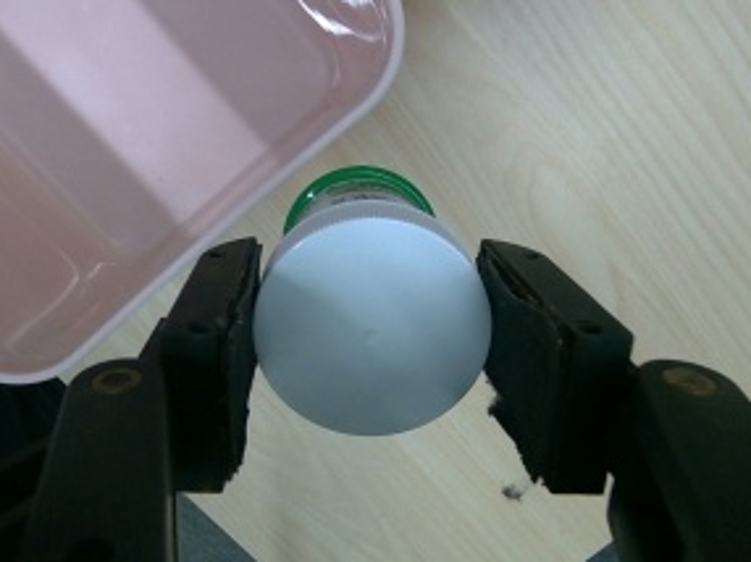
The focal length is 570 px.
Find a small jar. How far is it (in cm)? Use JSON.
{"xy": [368, 326], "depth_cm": 8.8}
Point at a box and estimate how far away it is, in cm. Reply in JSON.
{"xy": [90, 129], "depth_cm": 26.8}
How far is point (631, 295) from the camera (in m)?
0.304
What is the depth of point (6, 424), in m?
0.363
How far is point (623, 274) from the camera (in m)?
0.302
